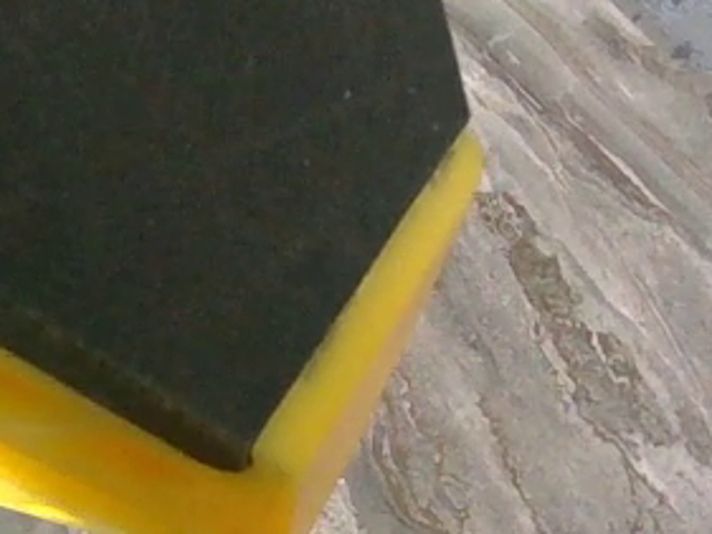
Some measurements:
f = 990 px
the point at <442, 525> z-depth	32.0 cm
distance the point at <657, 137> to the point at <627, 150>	2.6 cm
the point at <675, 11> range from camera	51.6 cm
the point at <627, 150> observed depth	46.9 cm
